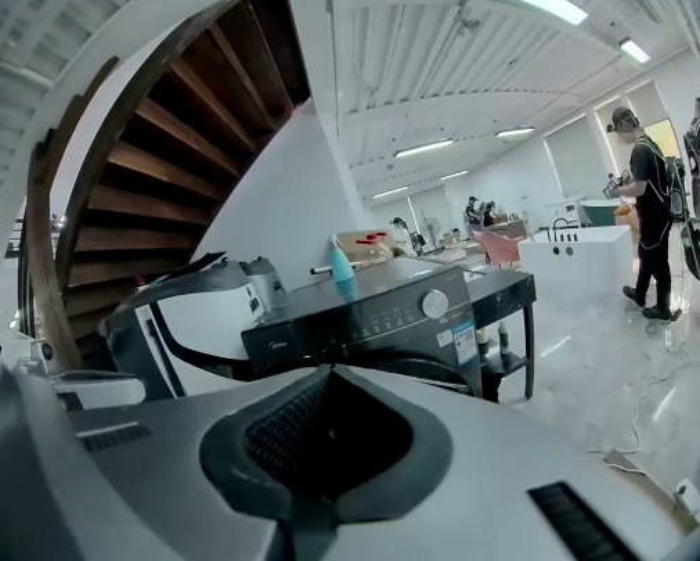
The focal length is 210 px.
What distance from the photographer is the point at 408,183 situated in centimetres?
537.0

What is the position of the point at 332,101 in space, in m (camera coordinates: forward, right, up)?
(1.640, -0.139, 1.750)

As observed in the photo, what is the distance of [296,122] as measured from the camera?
67.27 inches

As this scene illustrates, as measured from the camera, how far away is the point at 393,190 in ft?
16.484

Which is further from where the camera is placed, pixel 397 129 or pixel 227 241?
pixel 397 129

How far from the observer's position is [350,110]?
87.32 inches

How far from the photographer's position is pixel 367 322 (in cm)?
48.0

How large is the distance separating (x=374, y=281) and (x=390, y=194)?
17.119ft

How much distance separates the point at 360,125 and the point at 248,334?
2921mm

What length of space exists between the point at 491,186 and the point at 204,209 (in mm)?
7024

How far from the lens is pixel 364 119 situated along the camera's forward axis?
234.5 cm

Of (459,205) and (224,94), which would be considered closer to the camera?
(224,94)

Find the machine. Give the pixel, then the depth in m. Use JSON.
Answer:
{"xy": [370, 316], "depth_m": 0.479}

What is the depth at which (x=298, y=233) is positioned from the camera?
1833 millimetres

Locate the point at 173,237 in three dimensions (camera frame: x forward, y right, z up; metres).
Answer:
(1.434, -1.530, 0.354)

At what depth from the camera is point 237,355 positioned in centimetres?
68.5

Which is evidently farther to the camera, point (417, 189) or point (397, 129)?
point (417, 189)

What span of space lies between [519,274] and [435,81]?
2.651m
